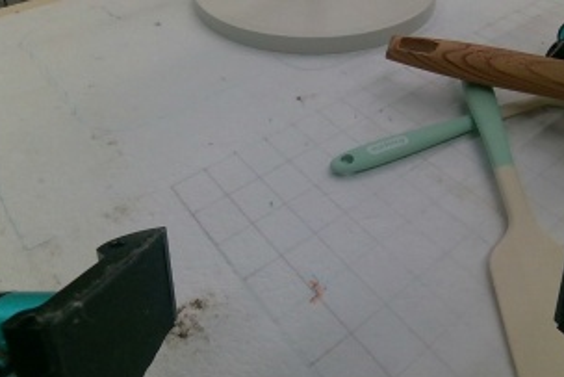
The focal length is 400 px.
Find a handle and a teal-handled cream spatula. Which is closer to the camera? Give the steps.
Handle: pixel (487, 65), depth ≈ 22.6 cm
Teal-handled cream spatula: pixel (527, 255), depth ≈ 17.8 cm
Comparison: 17.8 < 22.6
Closer to the camera: teal-handled cream spatula
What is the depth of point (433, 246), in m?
0.186
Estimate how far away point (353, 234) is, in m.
0.190
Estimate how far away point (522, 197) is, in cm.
19.4
